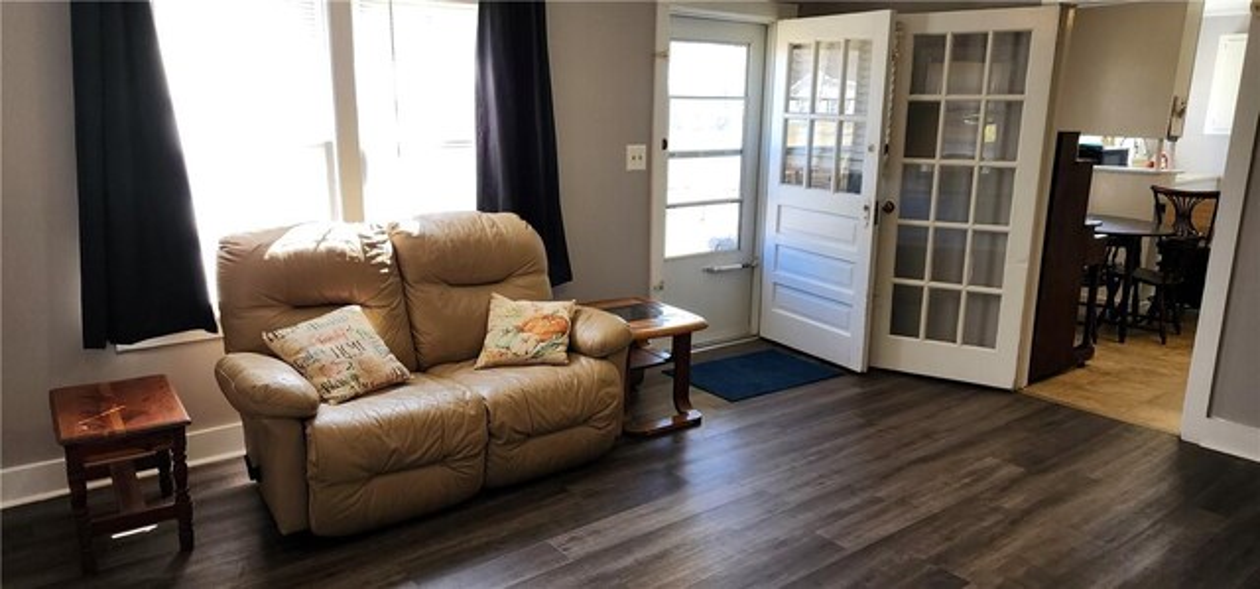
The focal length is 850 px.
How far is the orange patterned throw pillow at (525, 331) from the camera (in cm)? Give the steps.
Edge pixels: (475, 367), (574, 302)
Physical size ~ 46.1 cm
Apparent size = sqrt((574 - 475)**2 + (367 - 302)**2) = 118 px
Distance = focal length * physical size / apparent size = 850 * 46.1 / 118 = 332.1 cm
